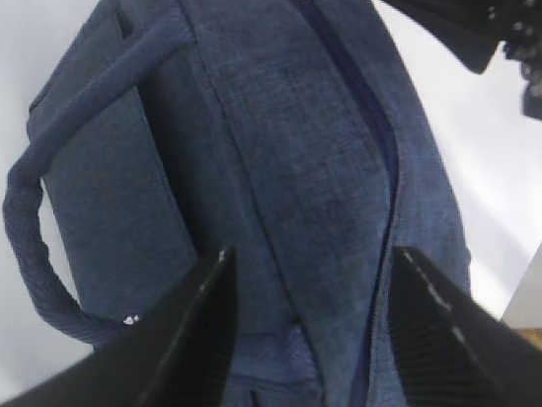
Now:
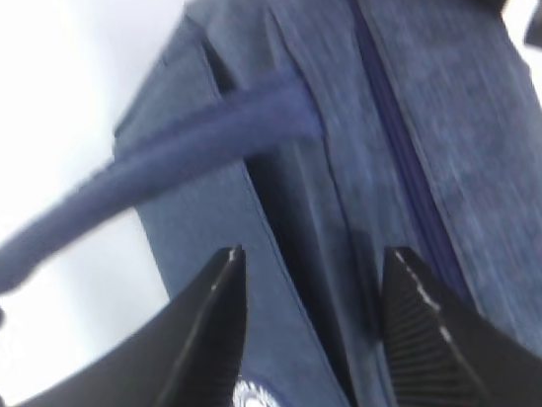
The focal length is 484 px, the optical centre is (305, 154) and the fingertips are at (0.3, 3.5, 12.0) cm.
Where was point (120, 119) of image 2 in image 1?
[38, 96]
